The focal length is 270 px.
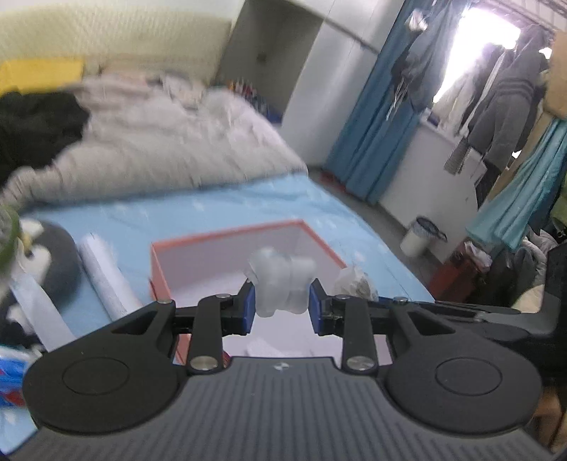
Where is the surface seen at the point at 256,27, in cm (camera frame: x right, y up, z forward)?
(-20.9, 150.3, 163.3)

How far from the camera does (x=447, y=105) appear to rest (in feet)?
4.037

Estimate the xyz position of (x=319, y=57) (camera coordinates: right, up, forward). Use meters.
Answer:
(0.261, 1.196, 1.643)

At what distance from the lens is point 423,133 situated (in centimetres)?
195.0

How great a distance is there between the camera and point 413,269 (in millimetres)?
1870

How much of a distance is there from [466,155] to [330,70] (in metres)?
1.177

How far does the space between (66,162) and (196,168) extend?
34.3 cm

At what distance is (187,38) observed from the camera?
141.9 centimetres

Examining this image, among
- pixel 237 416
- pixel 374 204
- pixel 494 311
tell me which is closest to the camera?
pixel 237 416

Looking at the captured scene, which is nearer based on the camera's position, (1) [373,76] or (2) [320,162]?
(1) [373,76]

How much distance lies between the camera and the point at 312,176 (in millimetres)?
2448

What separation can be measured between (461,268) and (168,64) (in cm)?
234.7

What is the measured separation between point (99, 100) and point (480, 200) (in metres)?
1.710

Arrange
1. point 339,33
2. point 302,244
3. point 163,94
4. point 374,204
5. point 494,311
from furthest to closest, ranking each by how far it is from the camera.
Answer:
point 374,204 → point 339,33 → point 163,94 → point 302,244 → point 494,311

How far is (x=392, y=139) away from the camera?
204.1cm

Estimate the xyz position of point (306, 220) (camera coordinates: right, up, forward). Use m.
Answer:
(0.067, 0.008, 0.782)

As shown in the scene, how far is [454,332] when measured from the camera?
68 millimetres

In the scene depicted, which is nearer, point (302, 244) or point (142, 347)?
point (142, 347)

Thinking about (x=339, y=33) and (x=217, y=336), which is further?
(x=339, y=33)

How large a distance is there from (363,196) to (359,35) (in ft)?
4.691

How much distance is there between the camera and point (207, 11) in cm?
137.1

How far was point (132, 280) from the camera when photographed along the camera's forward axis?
423 mm

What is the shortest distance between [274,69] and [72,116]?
166.2 centimetres
